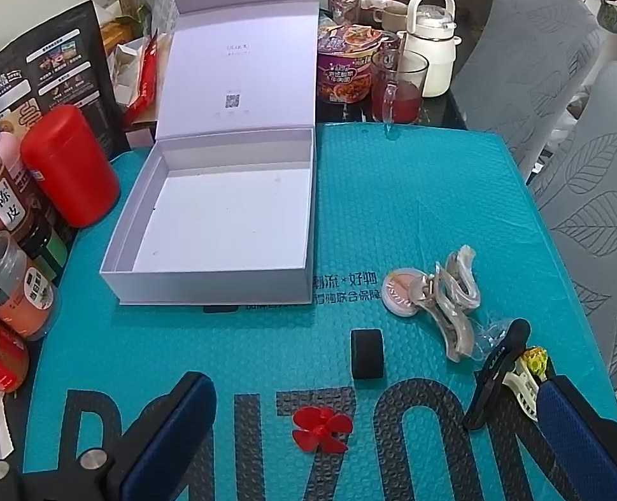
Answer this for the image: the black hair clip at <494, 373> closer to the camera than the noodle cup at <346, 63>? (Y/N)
Y
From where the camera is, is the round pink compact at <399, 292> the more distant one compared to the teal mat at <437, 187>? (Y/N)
N
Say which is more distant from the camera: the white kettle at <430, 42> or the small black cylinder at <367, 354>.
the white kettle
